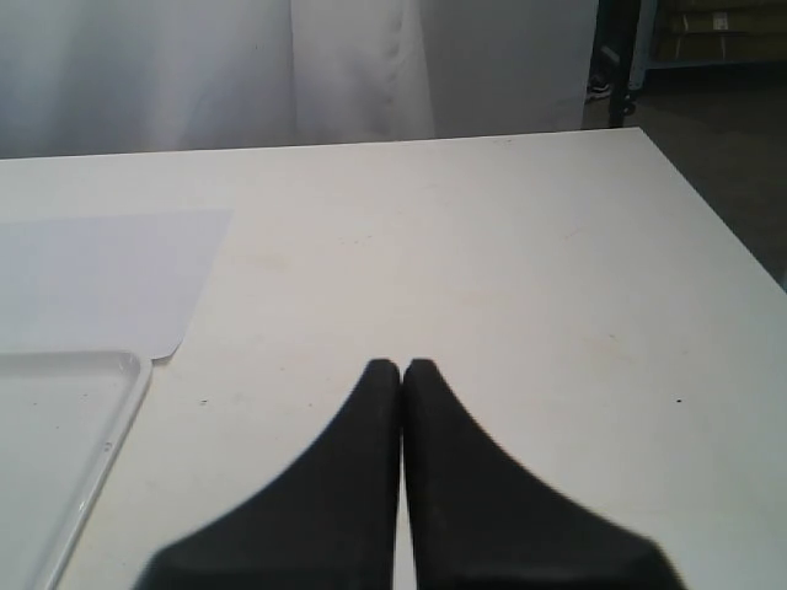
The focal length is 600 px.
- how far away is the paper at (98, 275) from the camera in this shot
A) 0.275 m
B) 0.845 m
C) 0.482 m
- C)
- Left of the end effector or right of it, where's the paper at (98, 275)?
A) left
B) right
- A)
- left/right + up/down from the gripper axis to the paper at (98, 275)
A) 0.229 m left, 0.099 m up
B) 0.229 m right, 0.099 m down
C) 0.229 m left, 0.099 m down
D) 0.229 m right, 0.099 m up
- C)
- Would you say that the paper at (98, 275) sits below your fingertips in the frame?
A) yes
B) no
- B)
